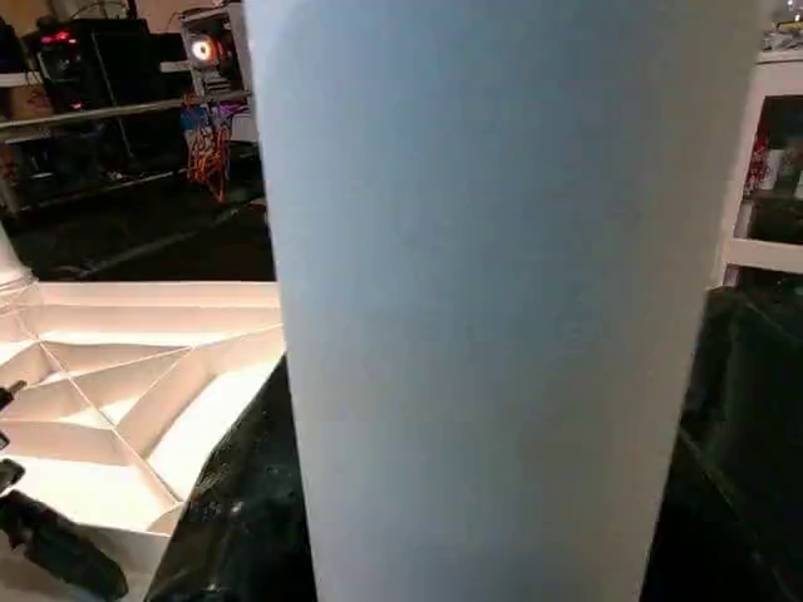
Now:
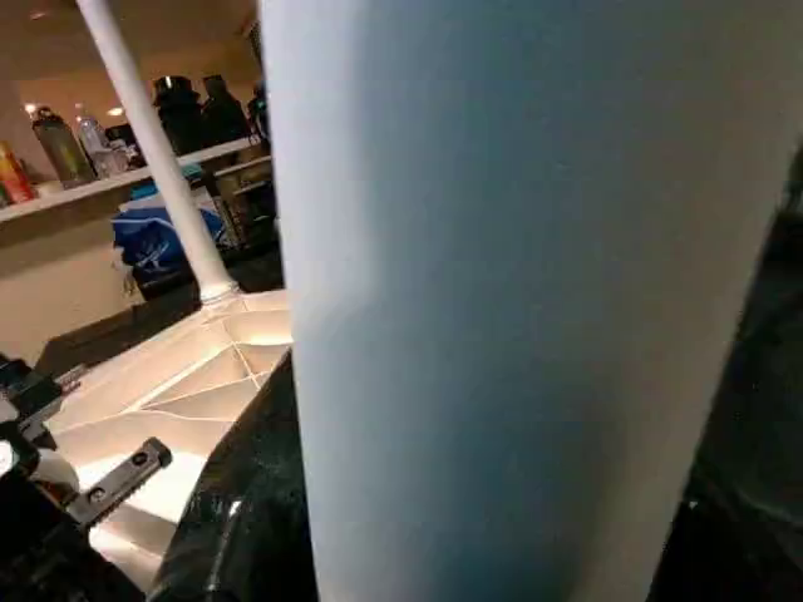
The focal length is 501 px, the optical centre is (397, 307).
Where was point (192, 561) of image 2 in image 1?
on the gripper
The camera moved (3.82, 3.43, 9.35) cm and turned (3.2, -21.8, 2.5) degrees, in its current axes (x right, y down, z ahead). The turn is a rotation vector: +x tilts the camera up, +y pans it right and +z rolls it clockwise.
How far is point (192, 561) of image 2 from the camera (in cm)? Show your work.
Match in image 1: it moves with the camera, so can't triangulate
Depth by eye: about 5.8 cm
